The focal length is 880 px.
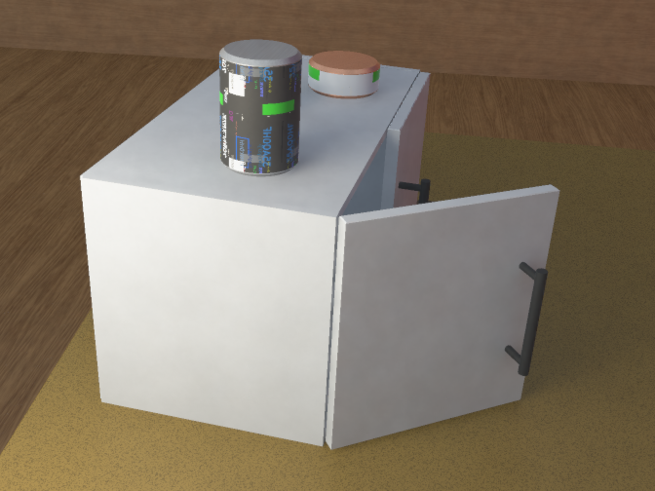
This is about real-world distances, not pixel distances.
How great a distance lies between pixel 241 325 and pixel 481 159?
0.836 m

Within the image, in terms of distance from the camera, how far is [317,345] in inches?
32.01

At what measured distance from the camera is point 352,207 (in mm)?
1247

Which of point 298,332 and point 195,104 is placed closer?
point 298,332

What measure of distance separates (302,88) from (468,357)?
386mm

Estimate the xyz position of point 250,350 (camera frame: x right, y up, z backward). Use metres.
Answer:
(-0.073, -0.099, -0.835)

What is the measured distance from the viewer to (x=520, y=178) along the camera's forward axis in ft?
4.856

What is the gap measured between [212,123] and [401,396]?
34.4 cm

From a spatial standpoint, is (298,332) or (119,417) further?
(119,417)

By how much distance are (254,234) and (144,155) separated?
15.2 cm

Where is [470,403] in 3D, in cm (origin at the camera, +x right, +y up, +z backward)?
(14.8, -16.4, -91.1)

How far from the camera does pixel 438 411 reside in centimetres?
89.6

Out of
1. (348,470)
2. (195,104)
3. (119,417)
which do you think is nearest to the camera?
(348,470)

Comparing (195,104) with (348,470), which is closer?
(348,470)

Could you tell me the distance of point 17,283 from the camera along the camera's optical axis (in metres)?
2.511

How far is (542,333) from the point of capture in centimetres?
106.2

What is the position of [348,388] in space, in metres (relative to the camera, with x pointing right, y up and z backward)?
(0.020, -0.134, -0.830)

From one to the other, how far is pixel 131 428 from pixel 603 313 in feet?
1.969

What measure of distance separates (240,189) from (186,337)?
0.524ft

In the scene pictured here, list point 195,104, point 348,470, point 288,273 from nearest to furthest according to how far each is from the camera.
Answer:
point 288,273
point 348,470
point 195,104

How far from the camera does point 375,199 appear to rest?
1231mm

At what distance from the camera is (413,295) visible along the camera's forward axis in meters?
0.810

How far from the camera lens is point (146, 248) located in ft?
2.662
